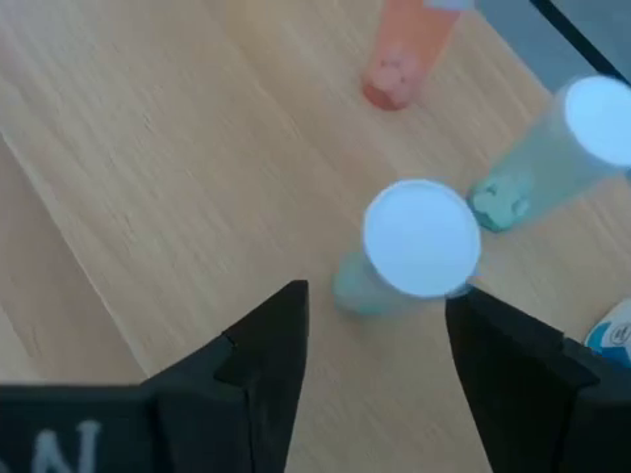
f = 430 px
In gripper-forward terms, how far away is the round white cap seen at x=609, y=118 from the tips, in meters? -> Approx. 0.016 m.
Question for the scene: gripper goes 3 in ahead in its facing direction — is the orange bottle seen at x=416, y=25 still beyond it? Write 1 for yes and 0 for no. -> 0
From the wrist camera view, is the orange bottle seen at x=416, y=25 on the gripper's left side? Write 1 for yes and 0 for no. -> 0
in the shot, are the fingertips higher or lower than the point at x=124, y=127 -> The fingertips are lower in the shot.
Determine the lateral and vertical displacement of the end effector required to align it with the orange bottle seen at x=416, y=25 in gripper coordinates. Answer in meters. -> The sideways and vertical offset from the gripper's axis to the orange bottle seen at x=416, y=25 is 0.013 m to the right and 0.070 m up.
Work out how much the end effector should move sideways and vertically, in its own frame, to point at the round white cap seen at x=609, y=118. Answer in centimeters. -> It's 5.8 cm to the right and 4.5 cm up.
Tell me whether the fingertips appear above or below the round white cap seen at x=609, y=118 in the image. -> In the image, the fingertips are below the round white cap seen at x=609, y=118.
